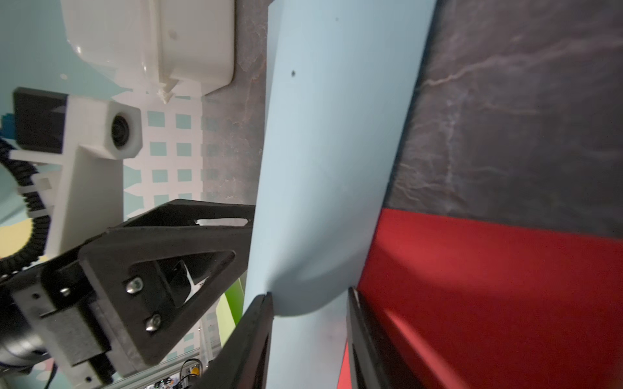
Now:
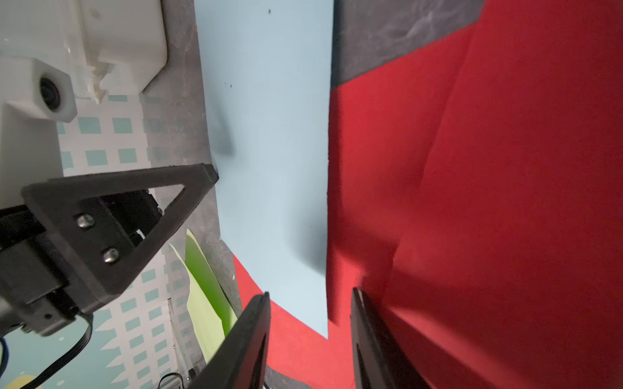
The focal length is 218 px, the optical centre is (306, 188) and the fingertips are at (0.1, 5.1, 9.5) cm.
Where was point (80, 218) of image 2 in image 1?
[130, 283]
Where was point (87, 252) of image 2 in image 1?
[131, 321]
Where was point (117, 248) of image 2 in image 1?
[161, 313]
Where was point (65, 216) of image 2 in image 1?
[115, 281]
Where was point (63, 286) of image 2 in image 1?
[105, 351]
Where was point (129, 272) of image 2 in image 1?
[169, 342]
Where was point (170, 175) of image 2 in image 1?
[222, 241]
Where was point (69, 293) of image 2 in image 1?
[110, 358]
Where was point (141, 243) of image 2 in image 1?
[184, 310]
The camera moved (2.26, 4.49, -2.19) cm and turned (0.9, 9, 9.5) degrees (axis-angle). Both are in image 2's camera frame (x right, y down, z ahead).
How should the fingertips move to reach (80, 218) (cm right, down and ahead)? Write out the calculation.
In image 1: (130, 283)
Lens distortion: small
Corrected for the turn = (130, 283) rotated by (-0.9, -9, -9.5) degrees = (86, 338)
Disparity in y = 338 - 218 = 120 px
Pixels from centre = 338 - 188 = 150 px
Depth = (focal length · move down - pixels from centre · move ahead) / disparity = (218 · 4.49 - 150 · (-2.19)) / 120 = (978.82 - (-328.5)) / 120 = 1307.32 / 120 = 10.9 cm
Right of the camera = (x - centre x) · depth / focal length = (80 - 306) · 10.9 / 218 = -11.3 cm
Down from the camera = (y - centre y) · depth / focal length = (218 - 188) · 10.9 / 218 = 1.5 cm
Offset = (right, down, depth) - fingertips = (-11.3, 1.5, 10.9) - (0.1, 5.1, 9.5) = (-11.4, -3.6, 1.4) cm
Would closing now pinch that exact spot? no
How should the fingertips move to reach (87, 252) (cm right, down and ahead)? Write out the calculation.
In image 1: (131, 321)
Lens distortion: small
Corrected for the turn = (131, 321) rotated by (-0.9, -9, -9.5) degrees = (94, 381)
Disparity in y = 381 - 252 = 129 px
Pixels from centre = 381 - 188 = 193 px
Depth = (focal length · move down - pixels from centre · move ahead) / disparity = (218 · 4.49 - 193 · (-2.19)) / 129 = (978.82 - (-422.67)) / 129 = 1401.49 / 129 = 10.9 cm
Right of the camera ≈ -11.0 cm
Down from the camera ≈ 3.0 cm
Offset = (right, down, depth) - fingertips = (-11.0, 3.0, 10.9) - (0.1, 5.1, 9.5) = (-11.1, -2.1, 1.4) cm
Would closing now pinch that exact spot? no
